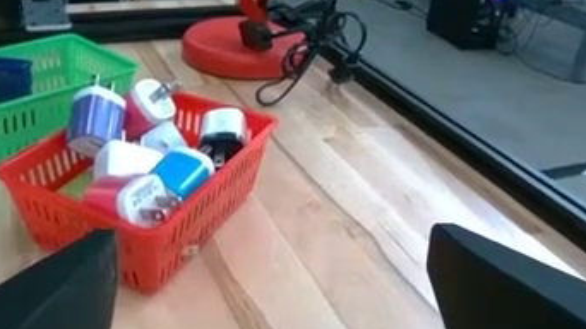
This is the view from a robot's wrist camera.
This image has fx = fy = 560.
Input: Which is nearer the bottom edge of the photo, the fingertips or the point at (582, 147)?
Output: The fingertips are closer to the bottom edge than the point at (582, 147).
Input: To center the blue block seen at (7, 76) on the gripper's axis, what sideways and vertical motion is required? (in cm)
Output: Shift 19.1 centimetres left and 3.2 centimetres down.
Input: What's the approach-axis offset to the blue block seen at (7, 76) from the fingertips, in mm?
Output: 337 millimetres along the approach axis.
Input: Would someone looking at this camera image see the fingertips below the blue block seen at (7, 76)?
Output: Yes.
